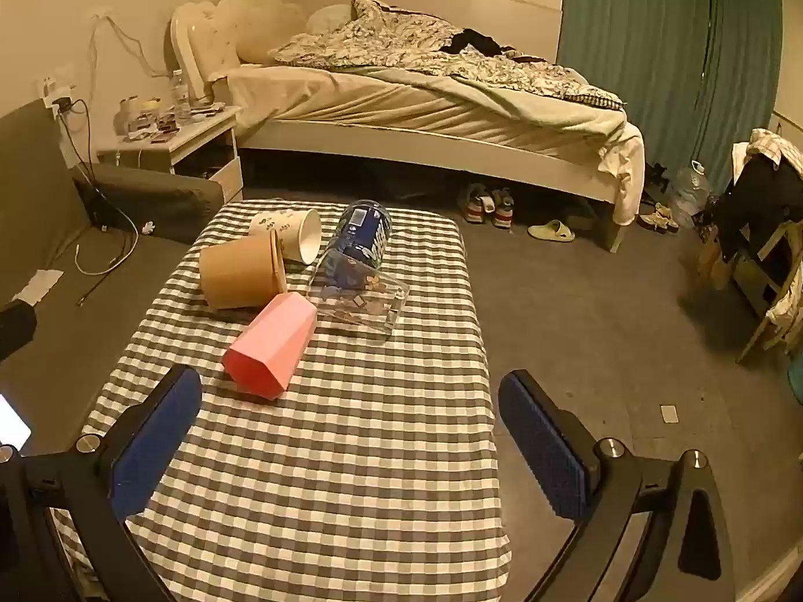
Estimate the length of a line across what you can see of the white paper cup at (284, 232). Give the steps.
Physical size: about 5.9 cm
Edge pixels: (284, 212), (286, 258)
Size in the image = sqrt((286 - 284)^2 + (258 - 212)^2) = 46 px
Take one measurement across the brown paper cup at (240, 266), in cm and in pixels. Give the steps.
Physical size: about 7.5 cm
Edge pixels: (234, 240), (250, 306)
Size in the image = sqrt((250 - 234)^2 + (306 - 240)^2) = 68 px
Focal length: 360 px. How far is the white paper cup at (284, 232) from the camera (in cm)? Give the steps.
Distance = focal length * physical size / size in the image = 360 * 5.9 / 46 = 46.2 cm
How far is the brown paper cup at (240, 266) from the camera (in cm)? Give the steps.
Distance = focal length * physical size / size in the image = 360 * 7.5 / 68 = 39.7 cm
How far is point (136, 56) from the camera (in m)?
1.072
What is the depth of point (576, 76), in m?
1.531
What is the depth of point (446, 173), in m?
1.674
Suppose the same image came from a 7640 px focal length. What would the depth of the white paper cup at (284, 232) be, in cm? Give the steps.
Distance = focal length * physical size / size in the image = 7640 * 5.9 / 46 = 979.9 cm
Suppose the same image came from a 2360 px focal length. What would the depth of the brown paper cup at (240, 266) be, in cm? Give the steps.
Distance = focal length * physical size / size in the image = 2360 * 7.5 / 68 = 260.3 cm
